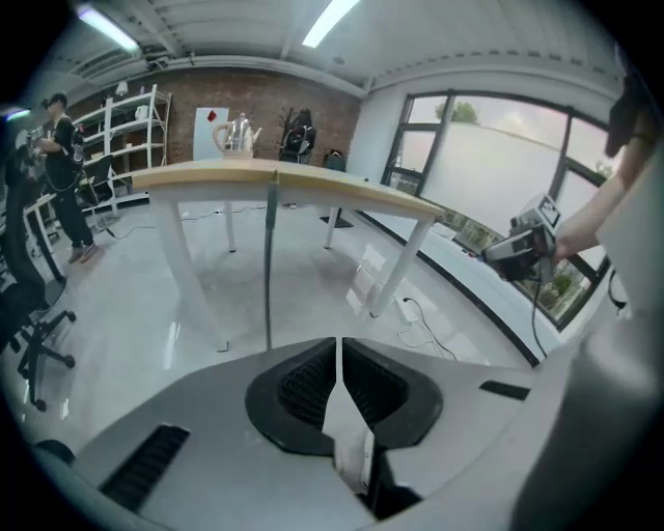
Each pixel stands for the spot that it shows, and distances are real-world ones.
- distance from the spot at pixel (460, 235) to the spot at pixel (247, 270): 93 inches
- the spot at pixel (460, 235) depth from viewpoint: 66 inches
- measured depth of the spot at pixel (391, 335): 34 inches
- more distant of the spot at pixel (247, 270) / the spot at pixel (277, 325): the spot at pixel (247, 270)
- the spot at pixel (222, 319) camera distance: 27 inches
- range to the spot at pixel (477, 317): 45 inches
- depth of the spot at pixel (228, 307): 29 inches
